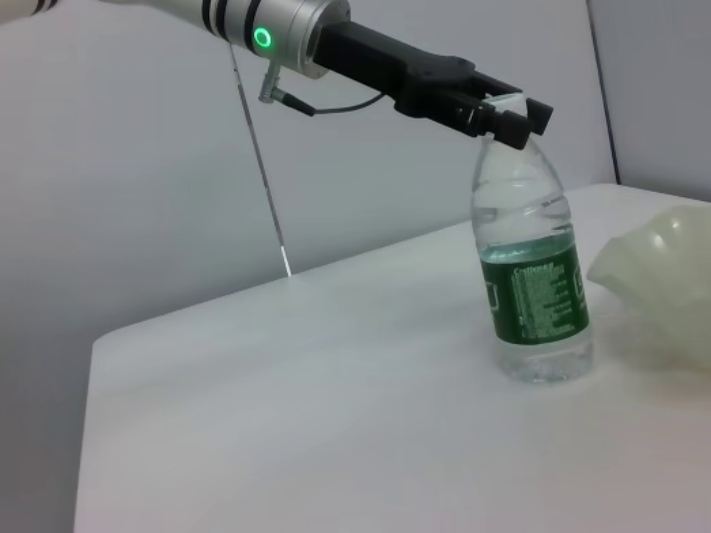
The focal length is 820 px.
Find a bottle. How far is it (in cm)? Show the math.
Pixel: (521, 212)
Edges: (509, 147), (551, 383)
Span in the image = √((551 − 509)² + (383 − 147)²) = 240 px
Real span ≈ 14.7 cm
Distance = focal length × real span ÷ span in the image = 820 × 14.7 ÷ 240 = 50.2 cm
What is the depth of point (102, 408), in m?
0.646
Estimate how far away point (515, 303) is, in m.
0.498
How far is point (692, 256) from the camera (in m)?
0.574
